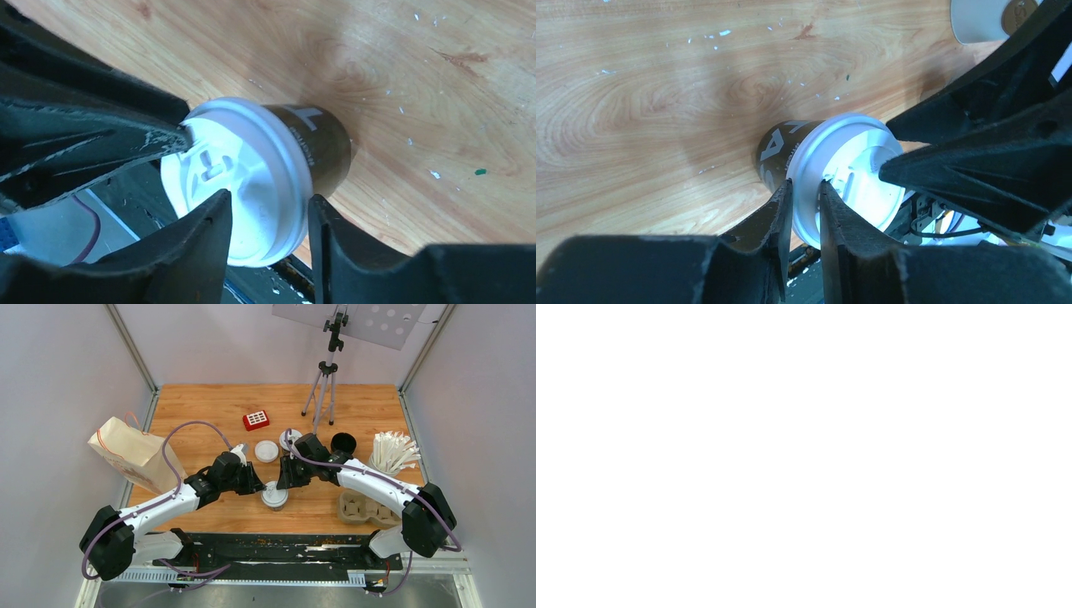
In terms of distance to the camera, between the cup wall at 320,148 and the lid at 252,174 the larger belongs to the cup wall.
The distance of the cup wall at 320,148 from the lid at 252,174 is about 55 mm.
In the real scene, pixel 21,152 and pixel 278,126 are separated by 109 mm, point to point.
From where the picture was taken, pixel 278,126 is about 148 mm away.
Of pixel 315,119 and pixel 336,247, the one in front from the camera's view is pixel 336,247.
Relative to the camera, pixel 296,302 is deeper than pixel 21,152 by 170 mm.
